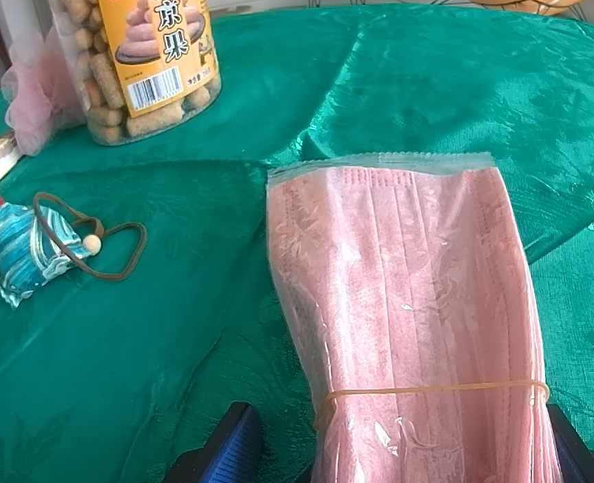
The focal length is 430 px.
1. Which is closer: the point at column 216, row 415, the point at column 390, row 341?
The point at column 390, row 341.
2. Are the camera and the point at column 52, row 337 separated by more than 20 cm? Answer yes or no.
No.
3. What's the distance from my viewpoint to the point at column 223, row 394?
Approx. 12.8 cm.
